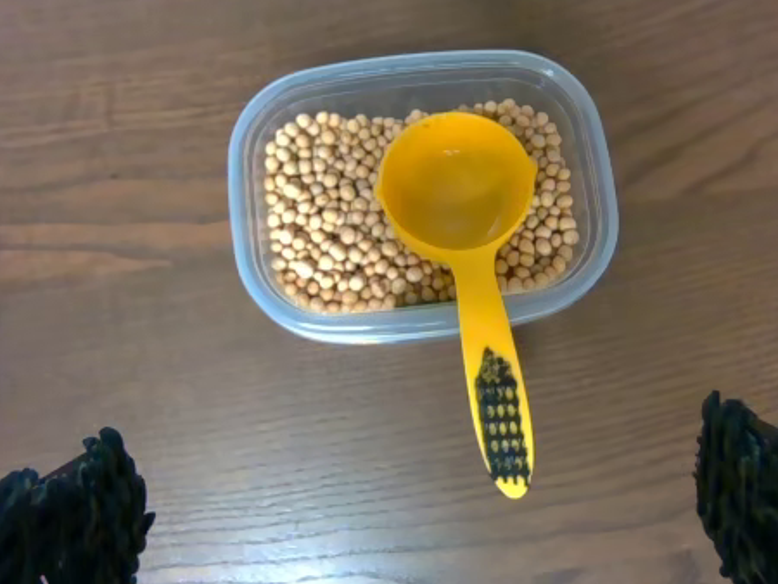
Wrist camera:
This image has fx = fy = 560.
Question: How far is the small yellow plastic scoop located at (x=457, y=190) from where the fingertips are?
Answer: 17.4 cm

